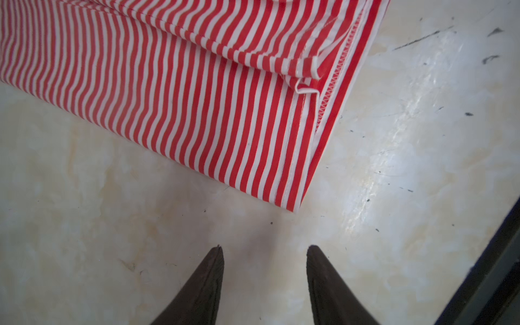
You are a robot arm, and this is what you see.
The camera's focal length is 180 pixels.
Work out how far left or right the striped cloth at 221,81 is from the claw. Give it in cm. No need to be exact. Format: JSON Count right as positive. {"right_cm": -3}
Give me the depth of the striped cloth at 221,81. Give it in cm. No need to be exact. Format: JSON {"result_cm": 14}
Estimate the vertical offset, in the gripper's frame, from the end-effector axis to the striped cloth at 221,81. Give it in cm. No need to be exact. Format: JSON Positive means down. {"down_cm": -7}
